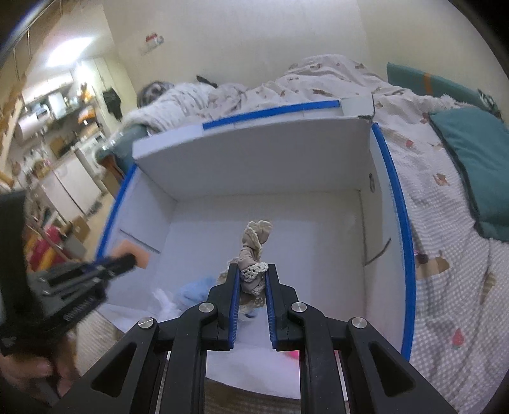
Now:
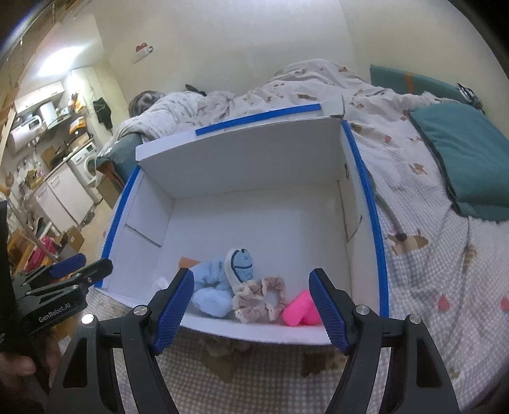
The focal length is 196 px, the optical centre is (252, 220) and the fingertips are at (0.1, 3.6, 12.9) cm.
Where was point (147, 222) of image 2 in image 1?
[144, 226]
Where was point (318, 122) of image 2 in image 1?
[341, 122]
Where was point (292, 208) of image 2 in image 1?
[305, 219]
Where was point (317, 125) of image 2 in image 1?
[340, 126]
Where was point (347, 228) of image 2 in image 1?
[367, 248]
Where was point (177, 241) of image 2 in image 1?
[178, 248]
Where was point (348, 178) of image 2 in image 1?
[373, 188]
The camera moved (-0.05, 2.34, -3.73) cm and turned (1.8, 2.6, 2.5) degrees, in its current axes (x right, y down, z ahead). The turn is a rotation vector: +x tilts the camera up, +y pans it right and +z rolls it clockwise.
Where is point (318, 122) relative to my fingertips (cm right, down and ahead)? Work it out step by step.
Same point in image 1: (341, 122)
Lens distortion: too large to triangulate
Depth ≈ 21.1 cm
Right of the camera ≈ 8.2 cm
Down from the camera ≈ -12.1 cm
Offset = (right, down, depth) − fingertips = (8.2, -12.1, 21.1) − (0.1, 3.6, 12.9) = (8.1, -15.7, 8.2) cm
Would closing now pinch that exact spot? no
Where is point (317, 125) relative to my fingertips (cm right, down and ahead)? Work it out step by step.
Same point in image 1: (340, 126)
Lens distortion: too large to triangulate
Depth ≈ 21.4 cm
Right of the camera ≈ 8.1 cm
Down from the camera ≈ -11.9 cm
Offset = (right, down, depth) − fingertips = (8.1, -11.9, 21.4) − (0.1, 3.6, 12.9) = (8.0, -15.5, 8.5) cm
Would closing now pinch that exact spot? no
